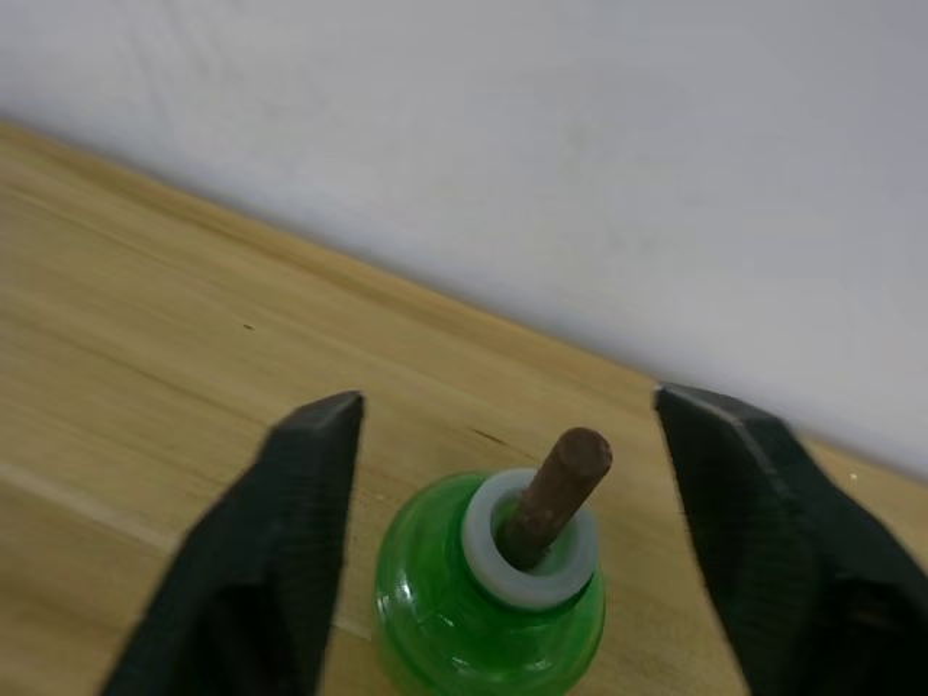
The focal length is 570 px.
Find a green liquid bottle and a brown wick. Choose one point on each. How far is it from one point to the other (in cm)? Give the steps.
Green liquid bottle: pixel (493, 595), depth ≈ 8.7 cm
Brown wick: pixel (558, 473), depth ≈ 8.0 cm
Difference across the image ≈ 2.2 cm
Depth difference = 8.7 - 8.0 = 0.7 cm
Distance = √(difference across the image² + depth difference²) = √(2.2² + 0.7²) = 2.3 cm
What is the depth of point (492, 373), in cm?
18.5
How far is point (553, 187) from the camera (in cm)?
17.7
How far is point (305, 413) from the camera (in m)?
0.089
